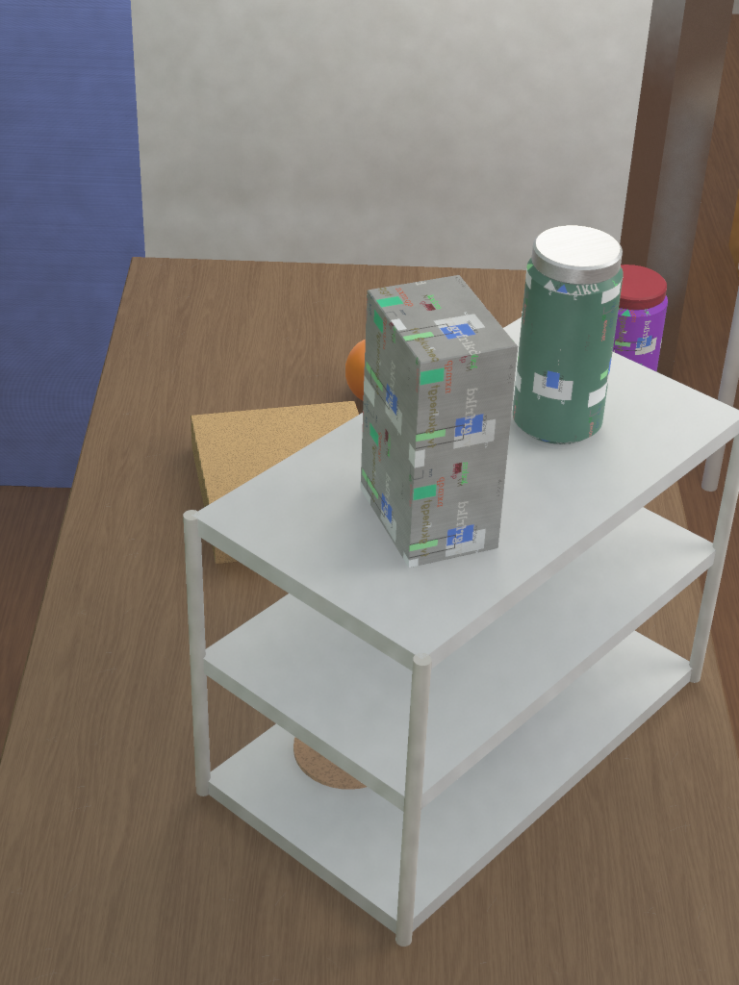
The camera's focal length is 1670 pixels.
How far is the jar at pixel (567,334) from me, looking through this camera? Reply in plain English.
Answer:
From the viewpoint of this photo, the jar at pixel (567,334) is 1.20m away.
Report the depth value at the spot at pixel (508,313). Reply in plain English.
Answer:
Looking through the camera, the spot at pixel (508,313) is about 1.96m away.
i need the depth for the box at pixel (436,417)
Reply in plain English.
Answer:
The estimated depth of the box at pixel (436,417) from the camera is 1.07m.
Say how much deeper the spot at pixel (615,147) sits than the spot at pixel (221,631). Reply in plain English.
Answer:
Measured from the camera, the spot at pixel (615,147) sits behind the spot at pixel (221,631) by 0.64m.
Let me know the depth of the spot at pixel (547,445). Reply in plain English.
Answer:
The estimated depth of the spot at pixel (547,445) from the camera is 1.26m.
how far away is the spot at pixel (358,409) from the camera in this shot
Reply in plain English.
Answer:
The z-distance from the camera to the spot at pixel (358,409) is 1.79m.
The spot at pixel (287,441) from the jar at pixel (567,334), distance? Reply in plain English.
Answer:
The jar at pixel (567,334) lies at a distance from the spot at pixel (287,441) of about 0.53m.
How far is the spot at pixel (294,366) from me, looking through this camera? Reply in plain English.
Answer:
Looking through the camera, the spot at pixel (294,366) is about 1.85m away.
